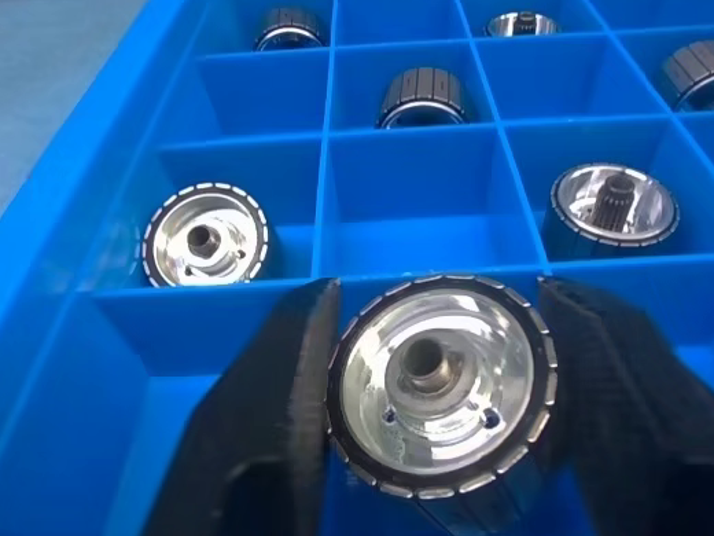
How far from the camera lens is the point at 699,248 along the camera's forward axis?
0.458 ft

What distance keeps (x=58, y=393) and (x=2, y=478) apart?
0.063ft

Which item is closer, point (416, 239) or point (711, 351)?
point (711, 351)

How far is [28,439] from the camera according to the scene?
0.100 meters

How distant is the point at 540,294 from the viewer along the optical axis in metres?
0.107

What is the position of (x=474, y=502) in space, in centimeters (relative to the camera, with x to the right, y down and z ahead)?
(1.9, 3.7, 8.6)

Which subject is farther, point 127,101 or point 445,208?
point 445,208

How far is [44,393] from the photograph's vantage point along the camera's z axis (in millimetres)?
106

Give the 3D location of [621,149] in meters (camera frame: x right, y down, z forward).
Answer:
(0.081, -0.036, 0.159)

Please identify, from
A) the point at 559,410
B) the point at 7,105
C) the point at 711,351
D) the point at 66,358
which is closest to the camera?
the point at 559,410

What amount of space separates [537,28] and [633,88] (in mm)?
63

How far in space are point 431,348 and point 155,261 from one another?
0.281 feet

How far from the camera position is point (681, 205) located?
148 millimetres

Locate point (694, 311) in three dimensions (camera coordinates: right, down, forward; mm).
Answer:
(82, 11, 127)

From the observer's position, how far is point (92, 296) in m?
0.124

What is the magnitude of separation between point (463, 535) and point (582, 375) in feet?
0.118

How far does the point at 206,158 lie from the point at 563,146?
0.358ft

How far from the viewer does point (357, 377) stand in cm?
9.9

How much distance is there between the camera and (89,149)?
0.447 ft

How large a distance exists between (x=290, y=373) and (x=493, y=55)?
164 mm

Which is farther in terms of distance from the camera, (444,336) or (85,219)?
(85,219)

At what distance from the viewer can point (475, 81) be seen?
184 millimetres

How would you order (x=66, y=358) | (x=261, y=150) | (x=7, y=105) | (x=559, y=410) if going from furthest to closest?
(x=7, y=105) → (x=261, y=150) → (x=66, y=358) → (x=559, y=410)
